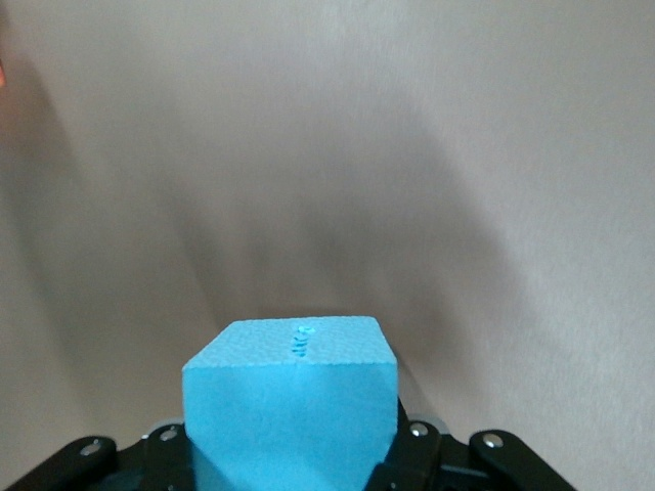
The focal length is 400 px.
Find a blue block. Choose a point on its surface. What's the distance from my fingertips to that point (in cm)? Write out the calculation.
Where the fingertips would meet: at (304, 391), depth ≈ 16.4 cm
Blue block: at (292, 398), depth ≈ 10.0 cm
Forward = object depth - fingertip depth = 10.0 - 16.4 = -6.4 cm
Right of the fingertips ≈ 0.1 cm
Down from the fingertips ≈ -2.1 cm
Distance = √(forward² + right² + down²) = √((-6.4)² + 0.1² + (-2.1)²) = 6.7 cm
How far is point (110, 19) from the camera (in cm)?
24.0
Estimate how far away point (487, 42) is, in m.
0.174
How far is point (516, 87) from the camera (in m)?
0.170
